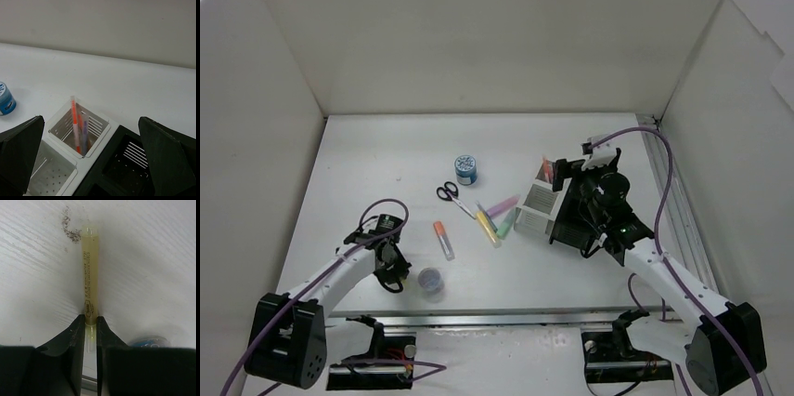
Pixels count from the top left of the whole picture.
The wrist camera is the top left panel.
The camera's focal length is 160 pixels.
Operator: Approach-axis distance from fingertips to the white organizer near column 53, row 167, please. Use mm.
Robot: 26 millimeters
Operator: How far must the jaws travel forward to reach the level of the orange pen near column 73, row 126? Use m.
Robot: 0.075 meters
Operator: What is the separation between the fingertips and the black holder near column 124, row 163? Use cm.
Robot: 24.1 centimeters
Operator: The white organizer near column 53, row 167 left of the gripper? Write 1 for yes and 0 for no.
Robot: 1
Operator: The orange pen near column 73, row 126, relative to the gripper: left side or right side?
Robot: left
